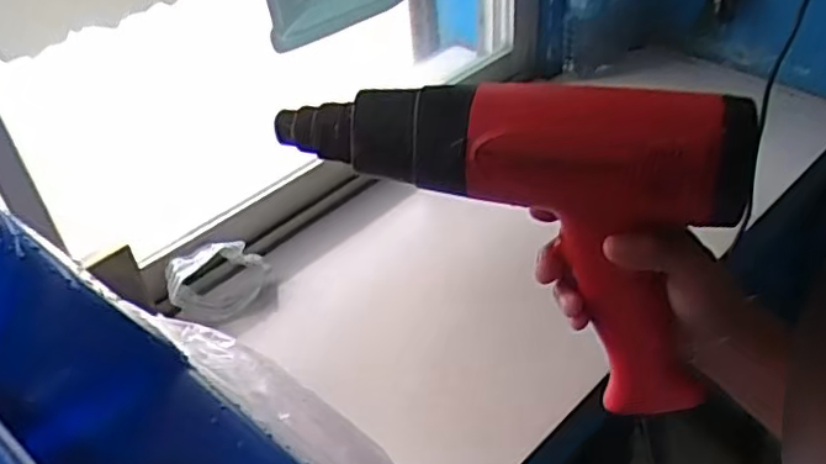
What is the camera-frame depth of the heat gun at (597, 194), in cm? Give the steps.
Edges: (276, 139), (756, 139)
Actual span parallel to the image plane ~ 29.2 cm
Span in the image = 756 - 276 = 480 px
Focal length ~ 760 px
Depth = focal length * actual span / span in the image = 760 * 29.2 / 480 = 46.2 cm
